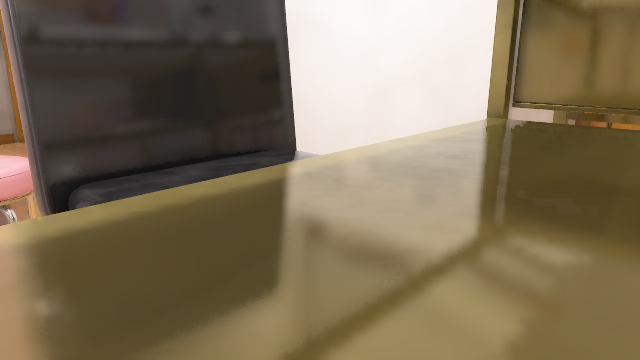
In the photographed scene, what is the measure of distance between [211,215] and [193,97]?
514 millimetres

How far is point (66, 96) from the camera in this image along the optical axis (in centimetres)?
60.6

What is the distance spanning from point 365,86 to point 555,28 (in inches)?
42.86

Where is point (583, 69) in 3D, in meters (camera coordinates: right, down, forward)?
(0.345, -0.145, 0.628)

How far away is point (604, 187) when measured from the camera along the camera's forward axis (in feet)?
1.071

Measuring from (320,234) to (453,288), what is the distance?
7.6cm

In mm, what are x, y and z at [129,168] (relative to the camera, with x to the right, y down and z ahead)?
(-267, -16, 673)

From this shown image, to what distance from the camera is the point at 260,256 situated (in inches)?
8.32

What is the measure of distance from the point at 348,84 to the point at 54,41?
49.31 inches

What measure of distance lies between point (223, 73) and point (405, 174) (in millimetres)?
501

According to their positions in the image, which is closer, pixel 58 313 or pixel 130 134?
pixel 58 313

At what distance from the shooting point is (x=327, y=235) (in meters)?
0.236

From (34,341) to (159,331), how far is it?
0.122 ft

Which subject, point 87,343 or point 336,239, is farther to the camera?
point 336,239

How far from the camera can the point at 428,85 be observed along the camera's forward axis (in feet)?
5.108

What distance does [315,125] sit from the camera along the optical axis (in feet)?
6.200

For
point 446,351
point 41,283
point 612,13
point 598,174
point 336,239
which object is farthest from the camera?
point 612,13

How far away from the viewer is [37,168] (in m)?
0.592

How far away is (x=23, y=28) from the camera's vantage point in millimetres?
566

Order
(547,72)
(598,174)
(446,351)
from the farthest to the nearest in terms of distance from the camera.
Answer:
(547,72), (598,174), (446,351)

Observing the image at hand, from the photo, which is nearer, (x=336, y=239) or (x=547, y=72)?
(x=336, y=239)

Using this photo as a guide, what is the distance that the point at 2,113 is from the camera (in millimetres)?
3400

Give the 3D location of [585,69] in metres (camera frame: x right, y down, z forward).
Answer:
(0.347, -0.144, 0.626)
